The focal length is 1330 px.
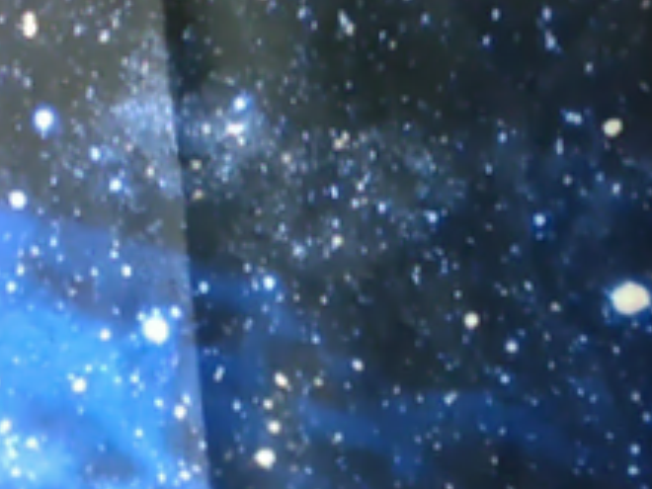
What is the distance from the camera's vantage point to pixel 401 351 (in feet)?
1.056

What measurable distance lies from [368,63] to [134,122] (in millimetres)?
58

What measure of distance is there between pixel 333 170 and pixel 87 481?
0.353 ft

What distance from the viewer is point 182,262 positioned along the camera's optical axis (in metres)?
0.326

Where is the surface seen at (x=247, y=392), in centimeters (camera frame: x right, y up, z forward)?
(-1.9, -3.7, 33.3)

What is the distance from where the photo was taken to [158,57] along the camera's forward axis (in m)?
0.312

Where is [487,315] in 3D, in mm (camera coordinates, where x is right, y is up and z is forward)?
(38, -17, 315)

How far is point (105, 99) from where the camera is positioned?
0.317 m

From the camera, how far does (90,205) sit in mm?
326

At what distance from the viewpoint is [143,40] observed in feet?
1.022

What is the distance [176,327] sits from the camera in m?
0.332

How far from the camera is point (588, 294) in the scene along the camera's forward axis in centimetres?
30.9

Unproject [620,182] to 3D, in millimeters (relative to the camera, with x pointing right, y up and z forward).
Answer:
(67, 14, 300)

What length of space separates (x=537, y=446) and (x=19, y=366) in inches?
5.18

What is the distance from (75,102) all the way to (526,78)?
10.6cm

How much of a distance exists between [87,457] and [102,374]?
24 mm

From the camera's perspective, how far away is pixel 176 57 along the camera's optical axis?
0.311m
